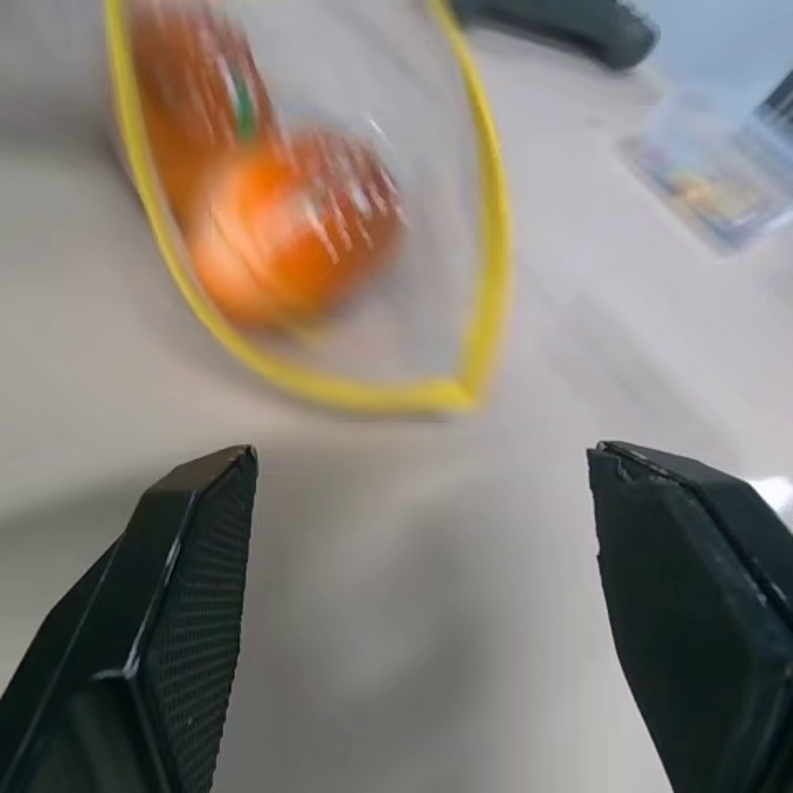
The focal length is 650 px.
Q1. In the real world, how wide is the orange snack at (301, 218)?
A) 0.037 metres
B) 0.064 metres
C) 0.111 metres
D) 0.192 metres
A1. B)

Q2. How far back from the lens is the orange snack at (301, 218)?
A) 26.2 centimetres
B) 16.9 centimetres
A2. B)

